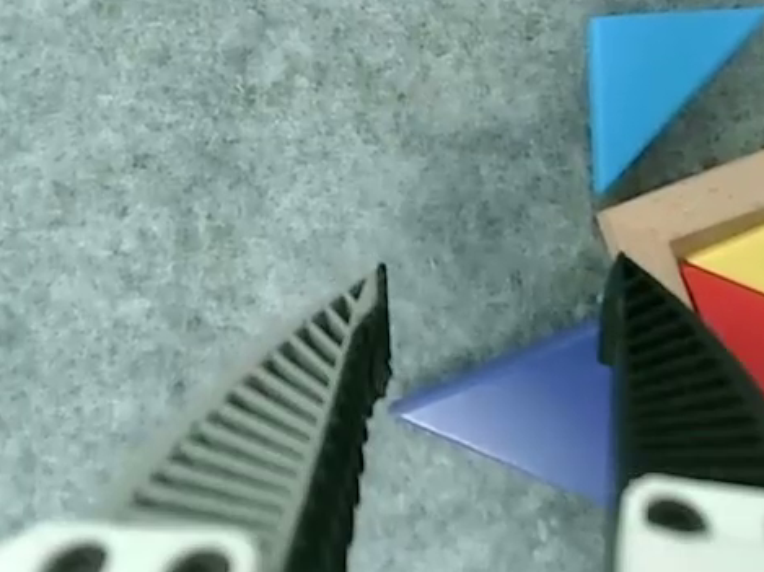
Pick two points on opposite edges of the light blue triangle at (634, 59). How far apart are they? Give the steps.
Real size ≈ 2.4 cm
Endpoints: (591, 19), (683, 104)
Size in the image = sqrt((683 - 591)^2 + (104 - 19)^2) = 125 px
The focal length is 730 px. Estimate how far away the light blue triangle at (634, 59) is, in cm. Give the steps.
Distance = focal length * real size / size in the image = 730 * 2.4 / 125 = 14.0 cm
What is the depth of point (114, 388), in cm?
16.2
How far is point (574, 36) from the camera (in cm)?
15.5
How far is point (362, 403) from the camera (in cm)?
11.0
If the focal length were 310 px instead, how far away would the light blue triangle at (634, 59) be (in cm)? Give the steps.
Distance = focal length * real size / size in the image = 310 * 2.4 / 125 = 6.0 cm
